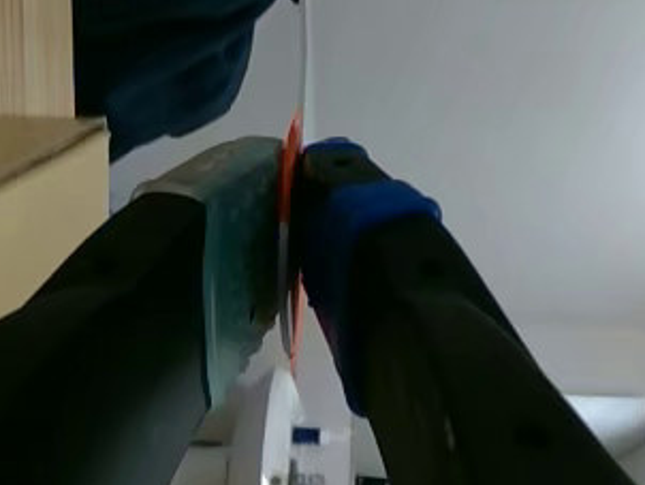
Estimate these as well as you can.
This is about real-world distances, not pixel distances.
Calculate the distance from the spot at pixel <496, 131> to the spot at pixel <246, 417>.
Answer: 0.98 meters.
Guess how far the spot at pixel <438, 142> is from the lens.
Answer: 1.66 meters.
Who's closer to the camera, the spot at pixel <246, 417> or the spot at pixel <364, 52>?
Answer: The spot at pixel <364, 52>.
